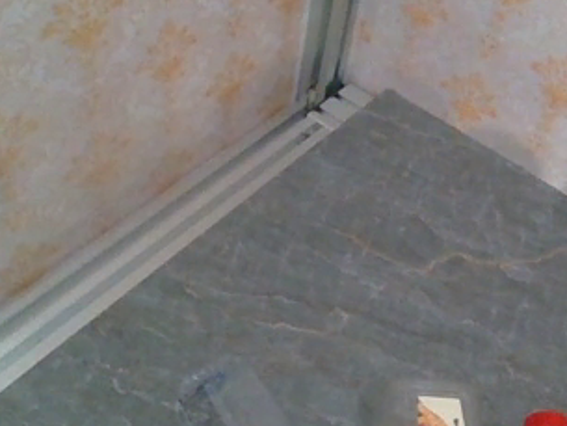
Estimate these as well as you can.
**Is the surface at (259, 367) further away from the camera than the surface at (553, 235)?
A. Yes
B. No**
B. No

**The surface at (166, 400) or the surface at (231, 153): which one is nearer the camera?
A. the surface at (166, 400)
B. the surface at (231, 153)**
A. the surface at (166, 400)

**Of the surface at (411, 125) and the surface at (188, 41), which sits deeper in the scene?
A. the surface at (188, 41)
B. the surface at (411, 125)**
B. the surface at (411, 125)

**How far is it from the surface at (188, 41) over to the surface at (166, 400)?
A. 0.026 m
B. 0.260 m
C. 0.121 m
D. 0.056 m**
B. 0.260 m

